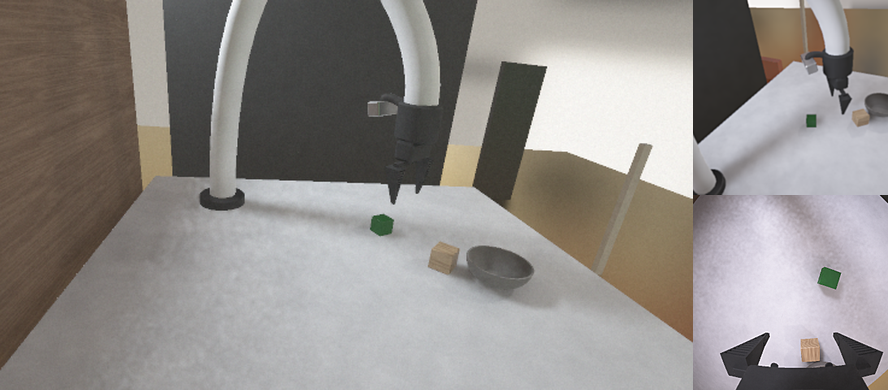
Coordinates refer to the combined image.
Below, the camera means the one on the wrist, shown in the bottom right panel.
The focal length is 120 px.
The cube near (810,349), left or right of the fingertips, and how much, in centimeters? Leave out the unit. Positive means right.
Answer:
1.6
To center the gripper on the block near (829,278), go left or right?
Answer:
right
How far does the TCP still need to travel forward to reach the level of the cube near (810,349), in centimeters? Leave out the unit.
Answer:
6.9
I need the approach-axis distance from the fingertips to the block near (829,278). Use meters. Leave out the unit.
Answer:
0.073
